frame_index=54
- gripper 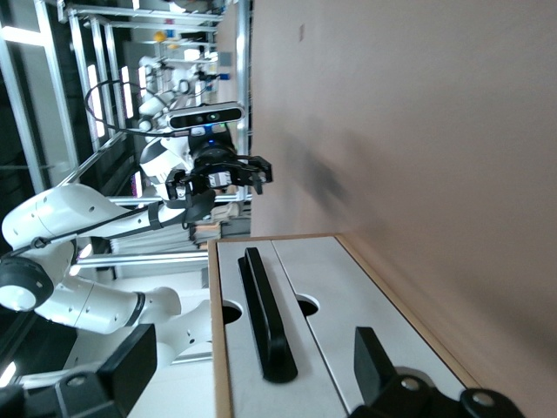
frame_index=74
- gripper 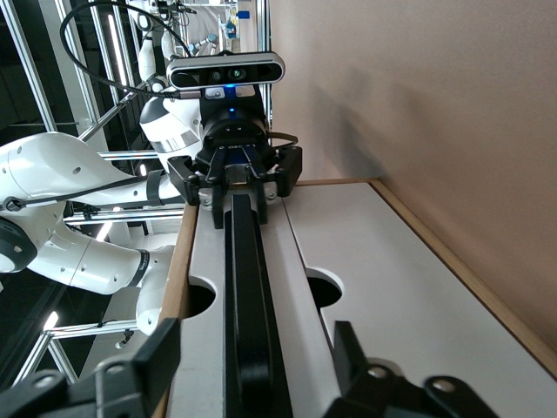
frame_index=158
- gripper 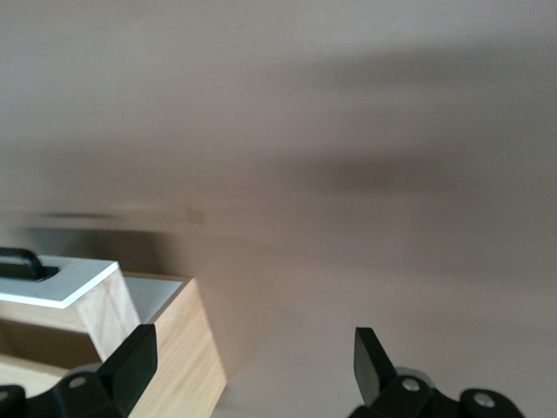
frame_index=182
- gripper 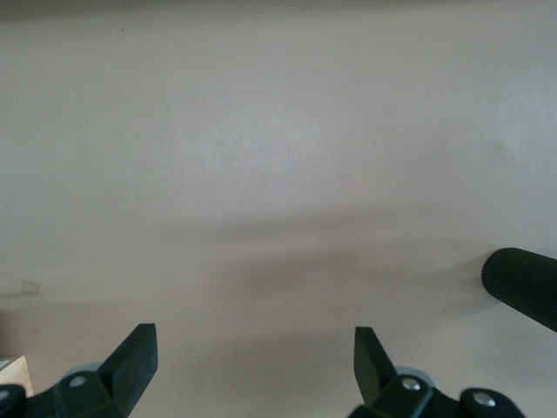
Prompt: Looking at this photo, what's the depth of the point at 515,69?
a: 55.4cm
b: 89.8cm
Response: a

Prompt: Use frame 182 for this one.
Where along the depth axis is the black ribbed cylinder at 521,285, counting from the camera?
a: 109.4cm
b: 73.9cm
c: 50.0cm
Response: c

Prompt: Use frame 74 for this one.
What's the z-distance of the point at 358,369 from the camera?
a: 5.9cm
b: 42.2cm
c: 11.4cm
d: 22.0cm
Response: c

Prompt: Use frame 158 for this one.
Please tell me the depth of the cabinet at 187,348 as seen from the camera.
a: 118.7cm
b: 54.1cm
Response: b

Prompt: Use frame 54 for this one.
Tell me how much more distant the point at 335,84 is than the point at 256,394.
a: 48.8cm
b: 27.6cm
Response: b

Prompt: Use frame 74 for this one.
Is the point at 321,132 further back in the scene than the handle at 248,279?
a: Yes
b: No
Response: a

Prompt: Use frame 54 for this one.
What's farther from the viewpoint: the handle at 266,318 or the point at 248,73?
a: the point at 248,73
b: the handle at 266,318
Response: a

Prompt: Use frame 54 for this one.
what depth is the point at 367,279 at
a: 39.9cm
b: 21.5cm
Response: a

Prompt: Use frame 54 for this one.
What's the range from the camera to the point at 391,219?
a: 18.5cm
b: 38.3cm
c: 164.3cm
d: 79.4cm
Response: b

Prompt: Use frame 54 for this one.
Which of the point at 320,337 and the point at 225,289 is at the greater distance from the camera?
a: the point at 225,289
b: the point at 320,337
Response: a

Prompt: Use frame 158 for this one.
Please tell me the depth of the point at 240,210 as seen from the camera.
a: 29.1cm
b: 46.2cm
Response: b

